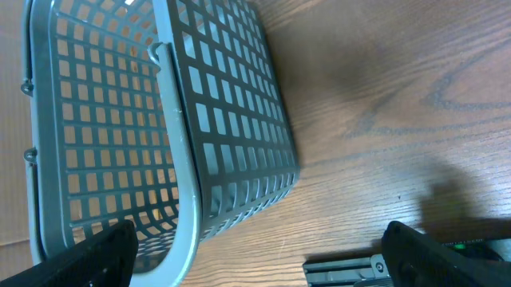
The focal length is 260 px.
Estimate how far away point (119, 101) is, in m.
0.383
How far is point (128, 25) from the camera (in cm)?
41.4
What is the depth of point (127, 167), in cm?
35.7
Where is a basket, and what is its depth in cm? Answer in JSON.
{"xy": [204, 108], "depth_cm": 20.1}
